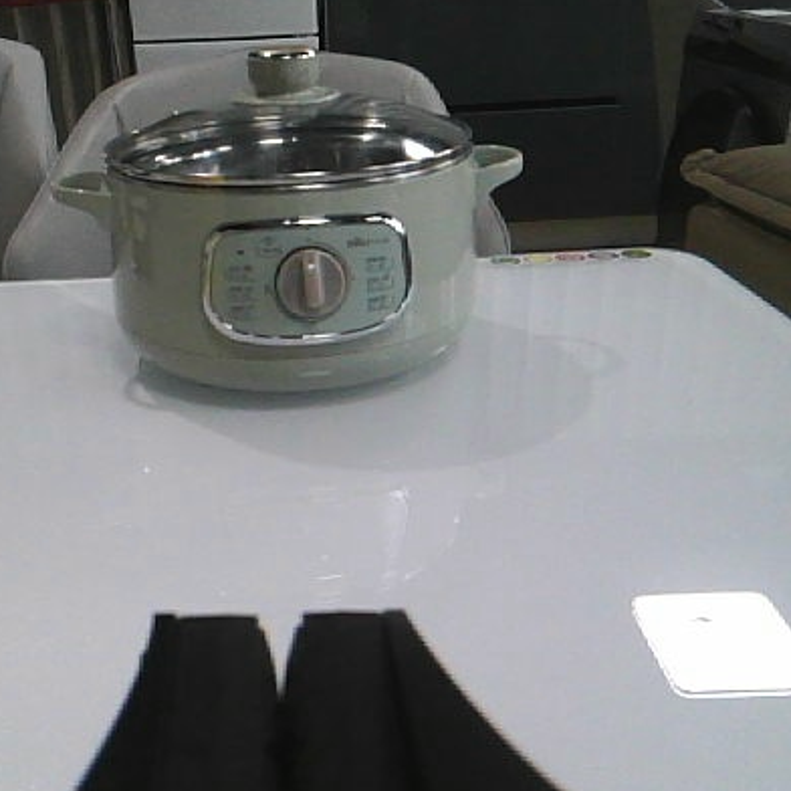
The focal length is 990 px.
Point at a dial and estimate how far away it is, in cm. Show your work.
Position in the image: (309, 275)
Opposite edges: (312, 247), (312, 319)
Apparent size = 319 - 247 = 72 px
Physical size ≈ 4.0 cm
Distance = focal length · physical size / apparent size = 990 · 4.0 / 72 = 55.0 cm
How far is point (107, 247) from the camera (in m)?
0.97
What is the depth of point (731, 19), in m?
2.01
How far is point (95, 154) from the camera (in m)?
0.98
